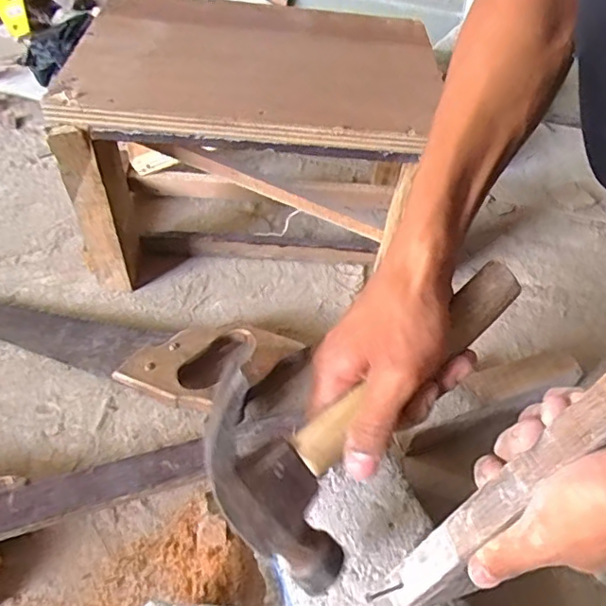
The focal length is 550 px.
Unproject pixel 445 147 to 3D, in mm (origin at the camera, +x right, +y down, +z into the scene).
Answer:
(87, -95, 320)

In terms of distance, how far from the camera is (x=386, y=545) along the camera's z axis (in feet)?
1.191

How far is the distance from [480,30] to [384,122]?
10.6cm

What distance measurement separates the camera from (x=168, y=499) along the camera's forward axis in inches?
17.53

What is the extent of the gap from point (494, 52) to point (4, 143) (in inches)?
25.07

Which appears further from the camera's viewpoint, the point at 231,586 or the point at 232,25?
the point at 232,25

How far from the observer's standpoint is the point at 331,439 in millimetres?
309

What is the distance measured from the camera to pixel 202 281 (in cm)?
58.6

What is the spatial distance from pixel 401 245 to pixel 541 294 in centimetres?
36.4

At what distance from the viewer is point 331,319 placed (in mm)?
561

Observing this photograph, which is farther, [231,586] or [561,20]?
[231,586]

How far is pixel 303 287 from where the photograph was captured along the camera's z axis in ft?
1.933

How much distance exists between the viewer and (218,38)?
482 millimetres

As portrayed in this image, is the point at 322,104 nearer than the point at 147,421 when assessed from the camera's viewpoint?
Yes

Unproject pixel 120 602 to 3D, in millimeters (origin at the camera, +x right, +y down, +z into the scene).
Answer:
(-121, 199, 401)

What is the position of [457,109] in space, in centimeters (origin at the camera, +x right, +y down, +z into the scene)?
(9.6, -12.1, 32.4)

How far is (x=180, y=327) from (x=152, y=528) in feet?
0.585

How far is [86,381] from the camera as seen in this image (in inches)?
19.77

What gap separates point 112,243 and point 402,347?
13.10 inches

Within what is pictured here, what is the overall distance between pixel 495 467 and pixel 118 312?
38.9 cm

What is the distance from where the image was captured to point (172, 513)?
0.439 meters

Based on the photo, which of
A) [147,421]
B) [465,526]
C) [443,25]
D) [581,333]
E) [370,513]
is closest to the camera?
[465,526]

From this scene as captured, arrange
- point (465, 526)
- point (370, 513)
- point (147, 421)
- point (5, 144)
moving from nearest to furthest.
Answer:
point (465, 526), point (370, 513), point (147, 421), point (5, 144)
